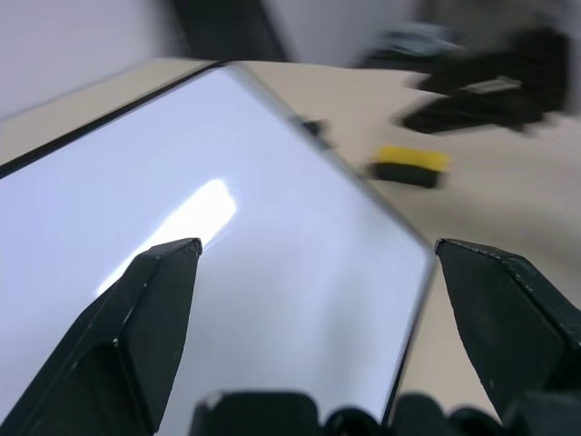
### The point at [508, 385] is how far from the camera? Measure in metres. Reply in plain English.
The point at [508, 385] appears at a camera distance of 0.071 metres.

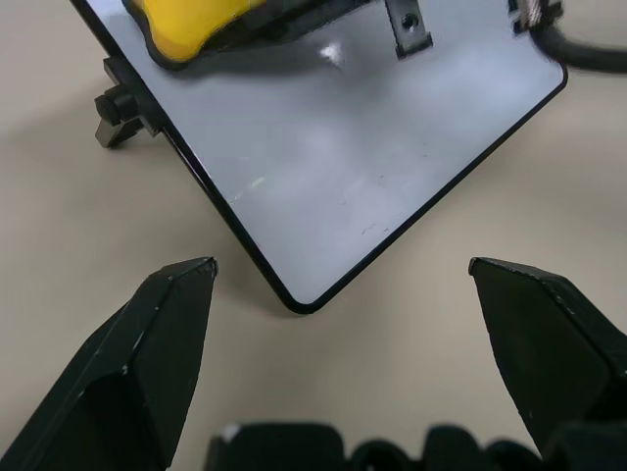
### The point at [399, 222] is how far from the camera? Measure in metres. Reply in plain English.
The point at [399, 222] appears at a camera distance of 0.189 metres.

